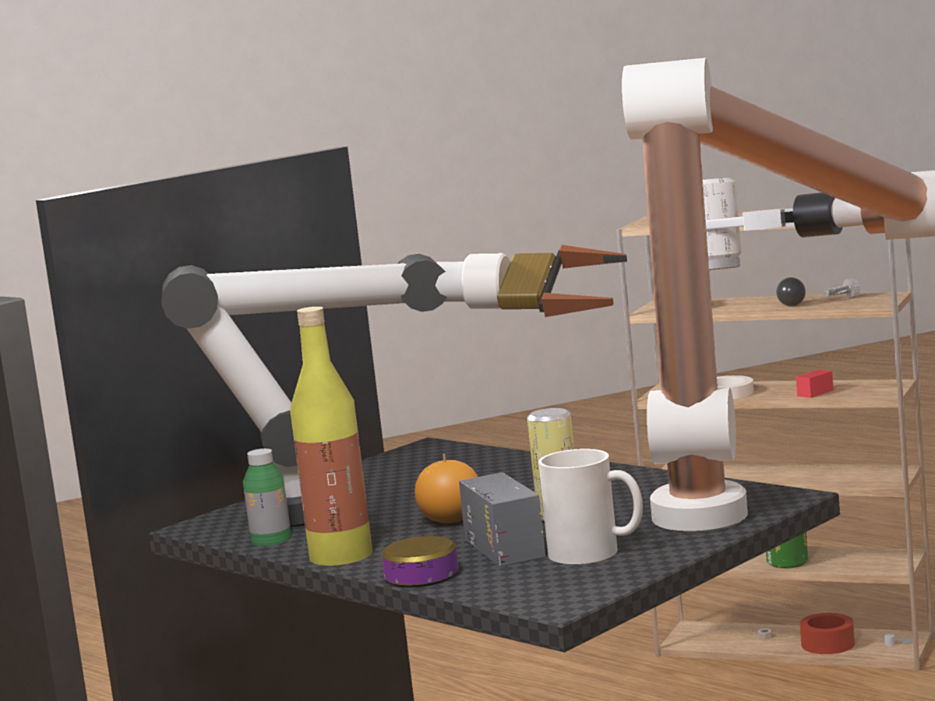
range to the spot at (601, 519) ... 6.5 ft.
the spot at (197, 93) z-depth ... 17.7 ft.
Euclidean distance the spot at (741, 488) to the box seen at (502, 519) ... 1.0 ft.
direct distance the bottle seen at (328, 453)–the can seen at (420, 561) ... 0.6 ft.
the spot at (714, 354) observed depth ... 6.8 ft.
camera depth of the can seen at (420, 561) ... 6.4 ft.
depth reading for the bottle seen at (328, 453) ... 6.7 ft.
